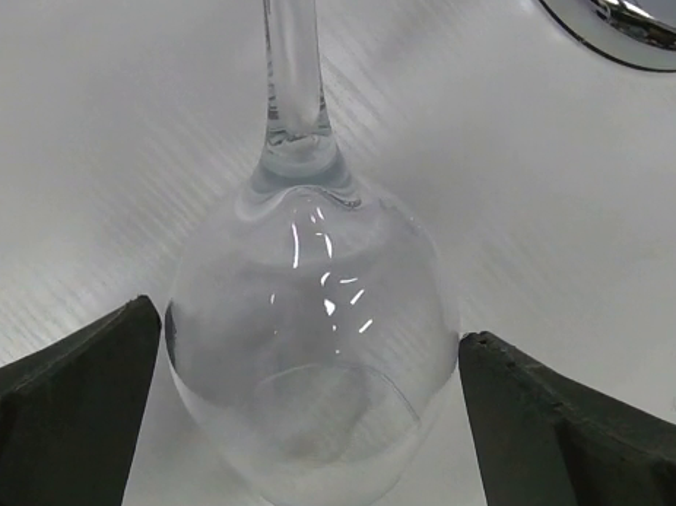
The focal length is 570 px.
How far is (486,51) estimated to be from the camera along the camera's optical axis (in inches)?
9.48

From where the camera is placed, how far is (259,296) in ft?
0.699

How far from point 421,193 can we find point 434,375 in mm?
72

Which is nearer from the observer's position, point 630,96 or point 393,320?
point 393,320

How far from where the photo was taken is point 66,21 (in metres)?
0.205

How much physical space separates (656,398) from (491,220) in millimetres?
109

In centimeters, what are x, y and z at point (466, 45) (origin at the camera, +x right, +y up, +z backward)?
(5.3, 8.5, -23.9)

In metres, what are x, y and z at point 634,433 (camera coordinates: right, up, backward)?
(0.041, -0.025, -0.079)

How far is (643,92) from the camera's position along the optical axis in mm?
256

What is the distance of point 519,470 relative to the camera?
0.106m

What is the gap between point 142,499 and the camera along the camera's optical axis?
0.652 ft

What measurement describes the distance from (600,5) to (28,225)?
238mm

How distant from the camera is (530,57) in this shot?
24.5cm

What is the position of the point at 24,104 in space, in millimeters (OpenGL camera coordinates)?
(-111, 53, -200)

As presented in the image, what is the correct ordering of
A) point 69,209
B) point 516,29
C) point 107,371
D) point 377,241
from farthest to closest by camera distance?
point 516,29 → point 377,241 → point 69,209 → point 107,371

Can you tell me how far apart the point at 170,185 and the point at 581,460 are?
0.556ft

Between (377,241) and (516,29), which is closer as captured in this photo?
(377,241)

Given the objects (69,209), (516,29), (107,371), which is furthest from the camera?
(516,29)

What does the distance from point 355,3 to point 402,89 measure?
1.52 inches

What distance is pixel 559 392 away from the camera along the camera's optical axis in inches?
3.86

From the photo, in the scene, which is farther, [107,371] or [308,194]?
[308,194]

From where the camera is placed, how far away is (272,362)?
21.3cm

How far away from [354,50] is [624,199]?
0.436ft
